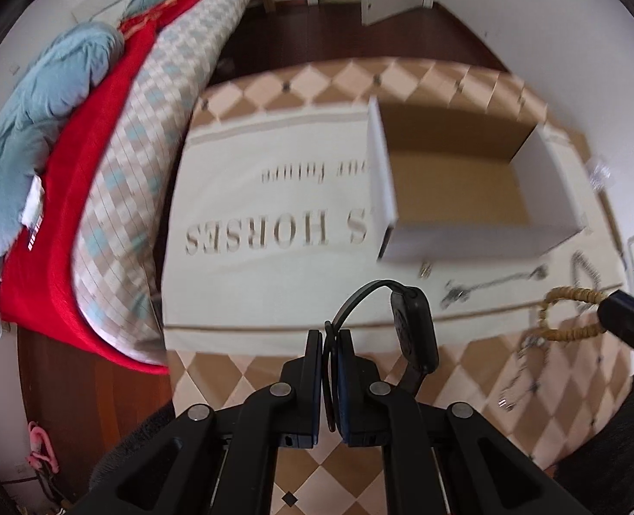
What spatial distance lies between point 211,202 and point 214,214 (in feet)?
0.051

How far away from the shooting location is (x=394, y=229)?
6.29 inches

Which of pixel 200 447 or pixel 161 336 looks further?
pixel 161 336

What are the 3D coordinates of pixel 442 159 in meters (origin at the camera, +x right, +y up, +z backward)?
(0.132, 0.106, -0.245)

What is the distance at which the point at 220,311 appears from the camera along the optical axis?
22.4cm

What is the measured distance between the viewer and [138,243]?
29.3 cm

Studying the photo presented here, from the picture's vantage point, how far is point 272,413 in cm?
6.9

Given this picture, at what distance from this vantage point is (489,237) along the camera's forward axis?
163 millimetres

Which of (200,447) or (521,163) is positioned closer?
(200,447)

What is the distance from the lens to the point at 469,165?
0.787ft

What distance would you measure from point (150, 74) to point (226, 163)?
0.355m

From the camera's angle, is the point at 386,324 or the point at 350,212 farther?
the point at 350,212

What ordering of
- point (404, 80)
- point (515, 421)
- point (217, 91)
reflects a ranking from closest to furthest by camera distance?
point (515, 421)
point (404, 80)
point (217, 91)

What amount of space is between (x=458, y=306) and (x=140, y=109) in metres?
0.530

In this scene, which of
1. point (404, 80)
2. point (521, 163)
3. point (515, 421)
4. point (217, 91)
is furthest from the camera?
point (217, 91)

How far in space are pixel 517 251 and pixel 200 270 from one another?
298mm

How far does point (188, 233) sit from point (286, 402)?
0.229 m

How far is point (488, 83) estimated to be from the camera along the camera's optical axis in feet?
0.930

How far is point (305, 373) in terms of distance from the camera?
89mm

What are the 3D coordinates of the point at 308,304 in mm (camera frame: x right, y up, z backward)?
(-7, -39, -218)

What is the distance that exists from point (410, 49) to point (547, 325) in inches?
55.23

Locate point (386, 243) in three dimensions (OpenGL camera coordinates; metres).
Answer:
(0.050, 0.010, -0.184)

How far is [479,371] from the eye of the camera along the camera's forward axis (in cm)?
18.3
